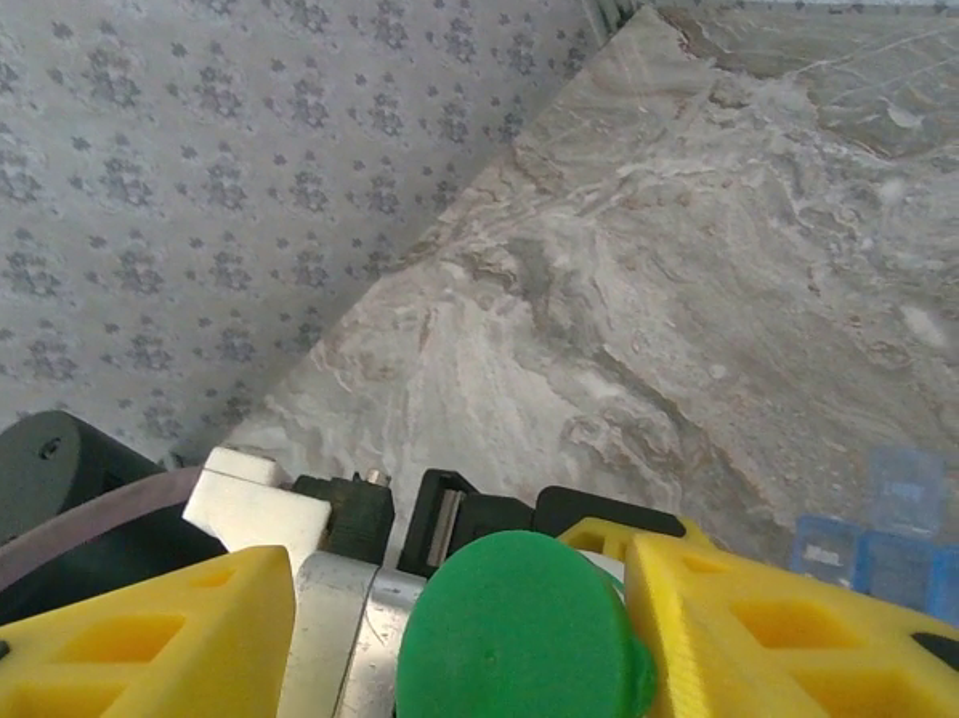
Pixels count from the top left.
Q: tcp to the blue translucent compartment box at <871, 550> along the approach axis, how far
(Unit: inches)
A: 6.1 in
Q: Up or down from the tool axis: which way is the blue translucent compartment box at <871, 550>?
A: down
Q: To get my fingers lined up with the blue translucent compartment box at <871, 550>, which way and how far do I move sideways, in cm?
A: right: 20.2 cm
